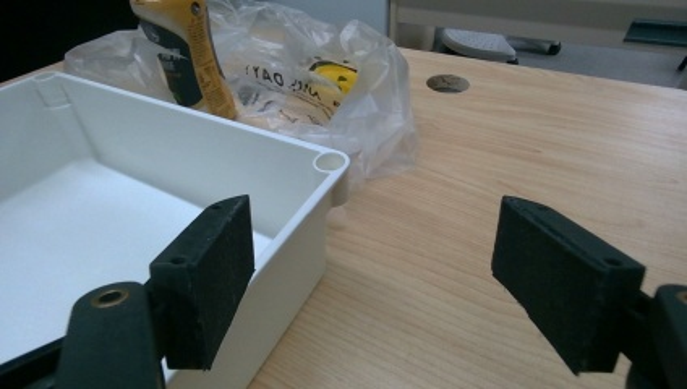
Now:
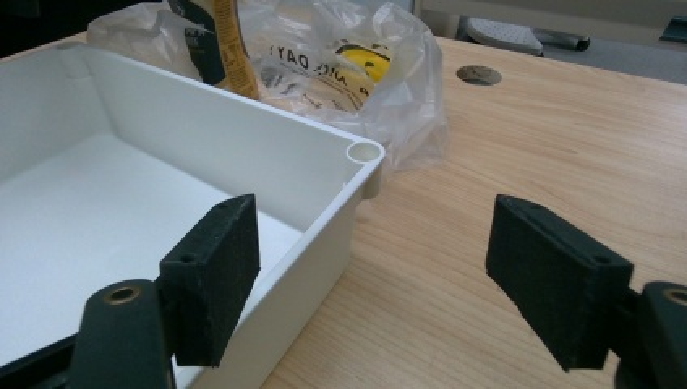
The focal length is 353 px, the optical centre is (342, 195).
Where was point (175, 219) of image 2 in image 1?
[157, 238]
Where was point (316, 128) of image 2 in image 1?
[285, 142]
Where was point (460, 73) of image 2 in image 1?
[431, 83]
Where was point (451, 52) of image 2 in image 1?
[419, 63]
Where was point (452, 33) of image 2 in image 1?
[429, 43]
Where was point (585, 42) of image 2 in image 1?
[556, 47]
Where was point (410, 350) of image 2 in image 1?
[387, 349]
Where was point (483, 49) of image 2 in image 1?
[451, 58]
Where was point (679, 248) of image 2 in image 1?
[636, 235]
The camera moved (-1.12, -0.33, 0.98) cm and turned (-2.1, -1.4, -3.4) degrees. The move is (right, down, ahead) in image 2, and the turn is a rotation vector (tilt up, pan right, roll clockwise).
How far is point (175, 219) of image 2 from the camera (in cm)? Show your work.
In image 1: (157, 238)
Lens distortion: small
With the camera's turn undone = (157, 238) rotated by (2.1, 1.4, 3.4) degrees = (167, 214)
Disparity in x = 167 - 175 = -8 px, too small to triangulate
Depth by eye ~ 24.9 cm
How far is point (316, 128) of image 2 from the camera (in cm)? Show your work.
In image 1: (285, 142)
Lens distortion: small
With the camera's turn undone = (285, 142) rotated by (2.1, 1.4, 3.4) degrees = (297, 126)
Disparity in x = 297 - 316 = -19 px
Pixels from centre = 297 - 342 = -45 px
Depth = (focal length * move right - pixels from centre * move ahead) / disparity = (353 * (-1.12) - (-45) * 0.98) / (-19) = (-395.36 - (-44.1)) / (-19) = -351.26 / (-19) = 18.5 cm
